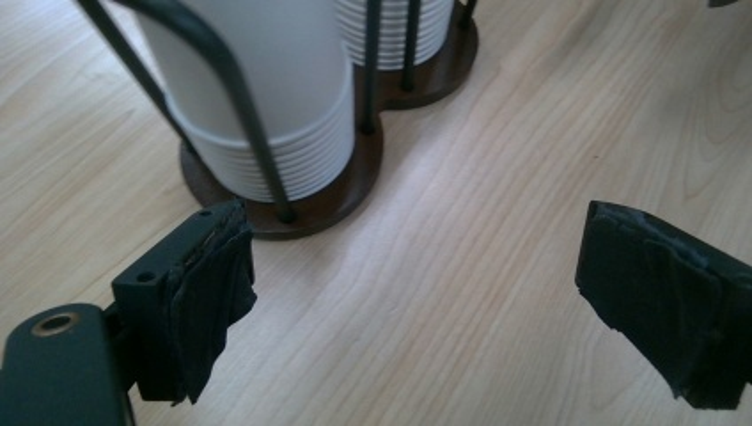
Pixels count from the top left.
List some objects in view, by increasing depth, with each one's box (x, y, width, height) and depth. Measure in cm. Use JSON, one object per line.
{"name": "white paper cup", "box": [138, 0, 208, 138], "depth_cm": 12.3}
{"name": "cup holder rack", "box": [78, 0, 401, 240], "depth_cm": 18.1}

